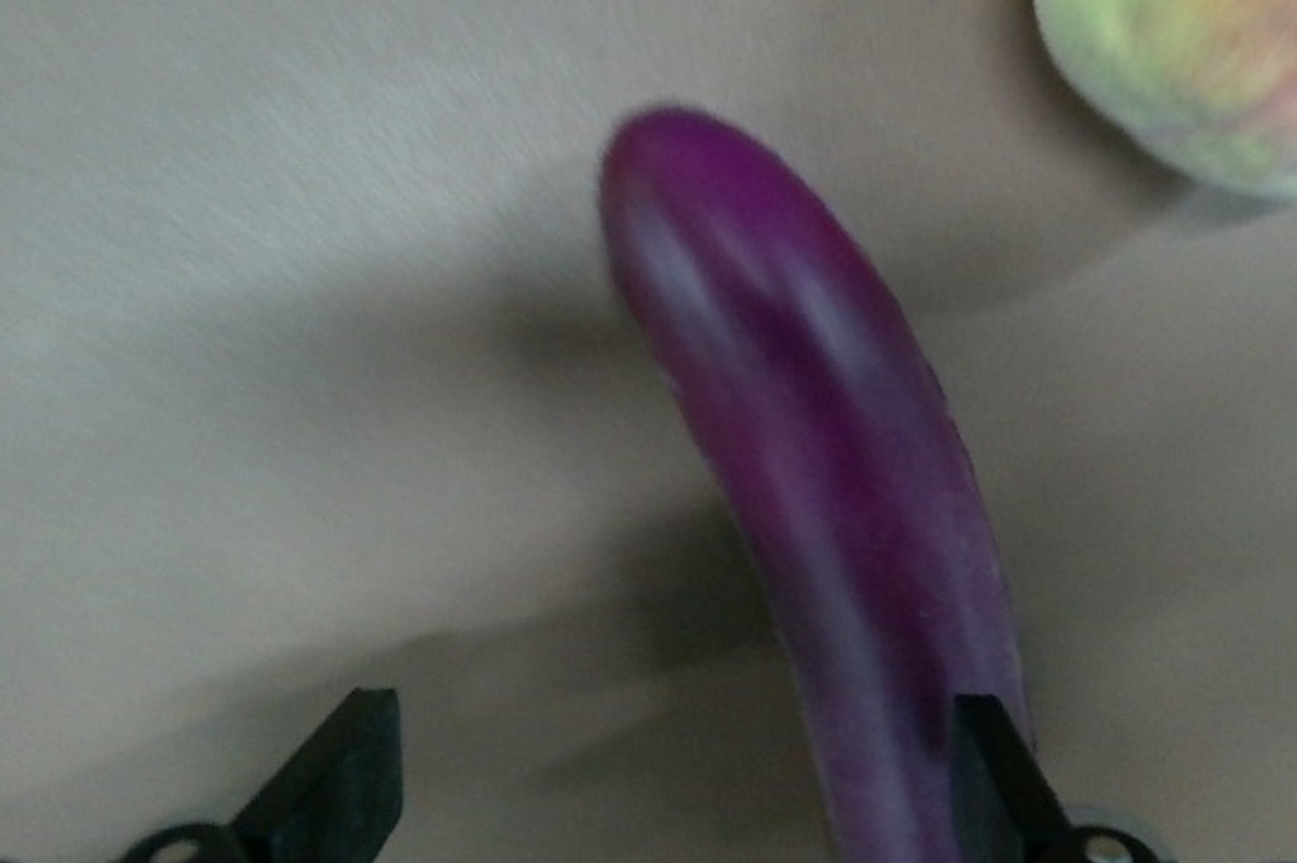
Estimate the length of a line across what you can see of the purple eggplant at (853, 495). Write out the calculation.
Real size ~ 3.9 cm
Opposite edges: (746, 536), (965, 453)
Apparent size = sqrt((965 - 746)**2 + (536 - 453)**2) = 234 px
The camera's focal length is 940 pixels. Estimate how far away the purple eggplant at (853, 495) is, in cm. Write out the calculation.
Depth = focal length * real size / apparent size = 940 * 3.9 / 234 = 15.7 cm
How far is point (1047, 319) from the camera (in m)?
0.185
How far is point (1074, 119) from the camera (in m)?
0.183
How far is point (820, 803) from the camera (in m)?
0.187
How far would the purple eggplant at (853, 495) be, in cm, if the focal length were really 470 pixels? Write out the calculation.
Depth = focal length * real size / apparent size = 470 * 3.9 / 234 = 7.8 cm
